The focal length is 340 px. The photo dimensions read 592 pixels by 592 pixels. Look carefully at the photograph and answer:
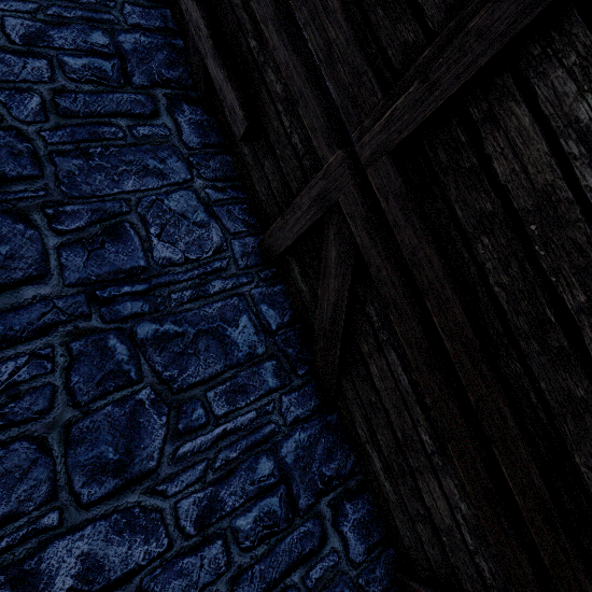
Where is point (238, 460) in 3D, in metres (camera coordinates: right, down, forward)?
(-0.40, 1.16, 2.50)

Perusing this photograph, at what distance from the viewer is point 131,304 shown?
2.47 metres

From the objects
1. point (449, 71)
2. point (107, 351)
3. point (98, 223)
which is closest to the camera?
point (449, 71)

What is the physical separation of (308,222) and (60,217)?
1.69 metres

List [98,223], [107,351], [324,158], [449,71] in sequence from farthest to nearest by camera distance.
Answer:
[98,223] → [107,351] → [324,158] → [449,71]

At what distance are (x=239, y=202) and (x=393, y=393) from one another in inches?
79.8

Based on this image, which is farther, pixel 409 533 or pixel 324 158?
pixel 409 533

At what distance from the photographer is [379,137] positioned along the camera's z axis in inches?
64.3

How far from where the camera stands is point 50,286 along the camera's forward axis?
2.29m

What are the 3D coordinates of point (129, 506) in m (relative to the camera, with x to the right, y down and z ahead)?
(-0.99, 1.26, 2.17)

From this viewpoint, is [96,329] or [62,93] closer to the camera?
[96,329]

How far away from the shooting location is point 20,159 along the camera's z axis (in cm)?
241

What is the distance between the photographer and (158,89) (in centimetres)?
302

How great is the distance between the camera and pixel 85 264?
2412 millimetres

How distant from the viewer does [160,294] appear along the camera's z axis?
2571mm

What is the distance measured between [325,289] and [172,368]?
121 cm

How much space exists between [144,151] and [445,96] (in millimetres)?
2378

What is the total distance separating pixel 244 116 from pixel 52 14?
6.08ft

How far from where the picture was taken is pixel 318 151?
79.7 inches

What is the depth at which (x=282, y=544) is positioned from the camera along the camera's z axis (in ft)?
8.15

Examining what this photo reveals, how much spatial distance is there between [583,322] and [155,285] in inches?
98.0

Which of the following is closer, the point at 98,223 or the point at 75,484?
the point at 75,484

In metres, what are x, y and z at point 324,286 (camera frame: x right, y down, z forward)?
(0.20, -0.07, 2.42)
